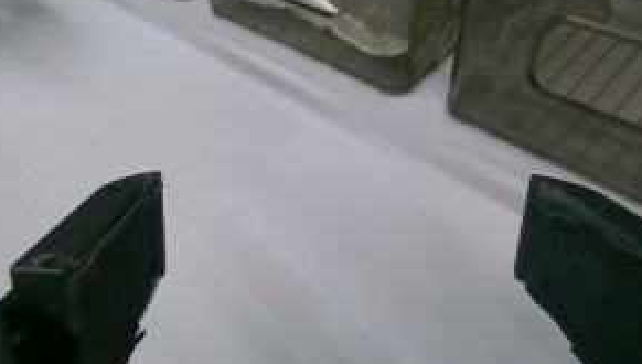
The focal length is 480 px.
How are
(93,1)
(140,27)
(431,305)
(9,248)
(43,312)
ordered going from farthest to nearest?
(93,1), (140,27), (9,248), (431,305), (43,312)

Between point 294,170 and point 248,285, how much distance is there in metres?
0.06

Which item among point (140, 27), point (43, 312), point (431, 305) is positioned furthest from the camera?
point (140, 27)

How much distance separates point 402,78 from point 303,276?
10.9 centimetres

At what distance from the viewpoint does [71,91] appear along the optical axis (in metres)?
0.26

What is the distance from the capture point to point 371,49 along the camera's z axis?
223mm

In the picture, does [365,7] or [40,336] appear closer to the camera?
[40,336]

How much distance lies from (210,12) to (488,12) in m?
0.19

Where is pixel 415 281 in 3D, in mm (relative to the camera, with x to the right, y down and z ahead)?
(32, 34, 167)

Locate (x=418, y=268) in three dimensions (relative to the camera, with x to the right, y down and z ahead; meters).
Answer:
(0.033, 0.030, 0.170)

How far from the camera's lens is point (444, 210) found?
18.5cm

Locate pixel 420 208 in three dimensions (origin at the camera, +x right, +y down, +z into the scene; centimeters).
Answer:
(3.8, 1.0, 18.7)

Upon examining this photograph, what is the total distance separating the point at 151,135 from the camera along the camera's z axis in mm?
226

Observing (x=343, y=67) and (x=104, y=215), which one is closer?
(x=104, y=215)

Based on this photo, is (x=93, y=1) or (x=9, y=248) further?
(x=93, y=1)

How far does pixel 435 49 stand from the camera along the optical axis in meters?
0.23

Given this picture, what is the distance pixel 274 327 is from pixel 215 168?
0.08m

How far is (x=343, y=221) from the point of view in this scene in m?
0.18

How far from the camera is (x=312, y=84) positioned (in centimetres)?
24.3

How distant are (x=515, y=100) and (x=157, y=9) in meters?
0.23

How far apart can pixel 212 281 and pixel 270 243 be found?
25 millimetres

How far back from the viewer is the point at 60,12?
320mm

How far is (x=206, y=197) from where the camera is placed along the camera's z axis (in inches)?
7.78
